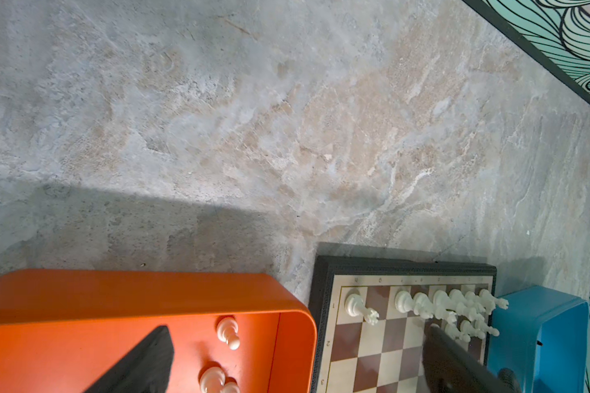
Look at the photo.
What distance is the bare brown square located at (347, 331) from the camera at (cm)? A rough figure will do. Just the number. 25
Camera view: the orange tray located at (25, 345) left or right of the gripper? left
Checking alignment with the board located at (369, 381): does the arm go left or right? right
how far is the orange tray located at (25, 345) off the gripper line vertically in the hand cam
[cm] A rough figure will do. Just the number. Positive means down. +6
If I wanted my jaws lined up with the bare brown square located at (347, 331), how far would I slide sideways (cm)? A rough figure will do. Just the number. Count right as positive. +5
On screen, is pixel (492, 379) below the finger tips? yes
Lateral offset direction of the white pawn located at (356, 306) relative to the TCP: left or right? right
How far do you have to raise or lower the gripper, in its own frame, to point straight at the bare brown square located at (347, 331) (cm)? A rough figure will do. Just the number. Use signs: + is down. +14
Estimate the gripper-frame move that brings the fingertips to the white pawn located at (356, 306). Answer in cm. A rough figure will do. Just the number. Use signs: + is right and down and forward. (+5, +11, +11)
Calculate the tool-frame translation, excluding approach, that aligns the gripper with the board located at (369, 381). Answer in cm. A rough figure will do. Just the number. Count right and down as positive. (+7, +19)
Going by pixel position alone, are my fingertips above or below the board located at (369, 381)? above
